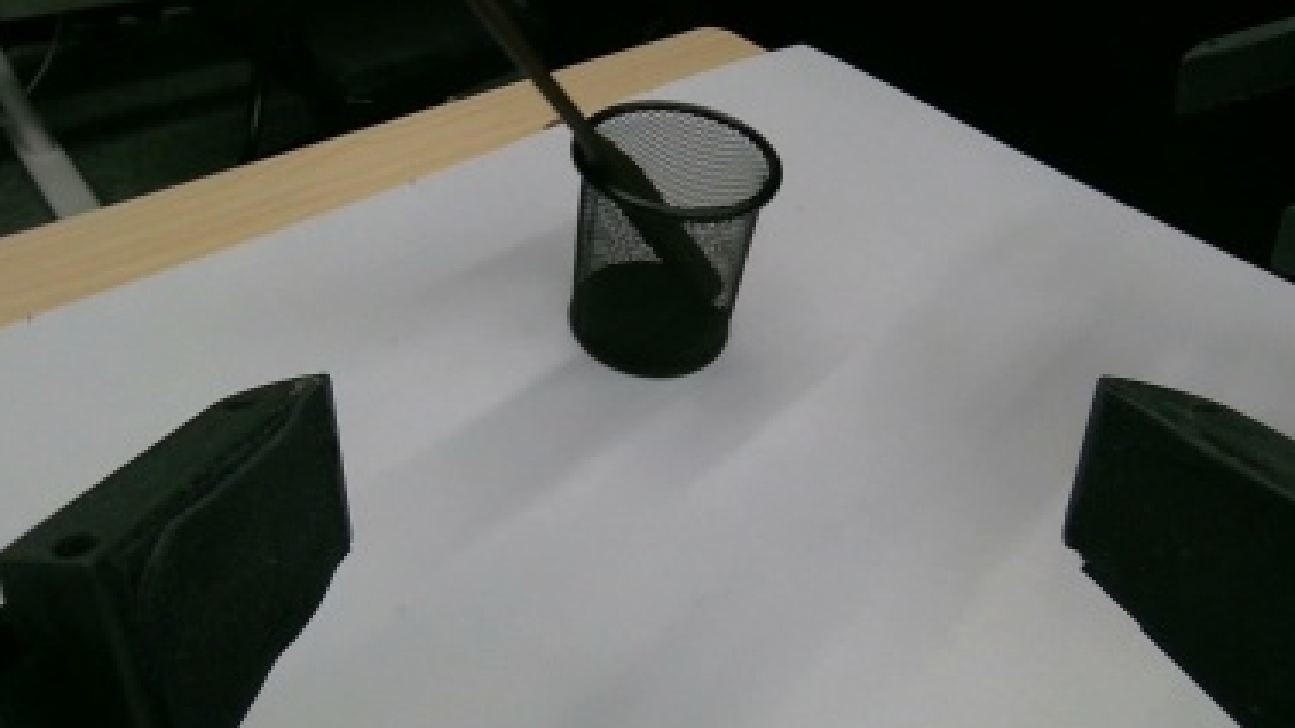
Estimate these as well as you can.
Operator: I'd like to know the width of the cup. Use centimeters. Roughly is fine. Write numbers in words.
Robot: Eight centimetres
Operator: Along whichever side is longest, how long is the cup, in centimeters? Roughly is fine. Write numbers in words.
Robot: Thirteen centimetres
Operator: What distance separates the cup from the camera, in centimeters? Roughly is fine. Write numbers in words.
Robot: Thirty centimetres
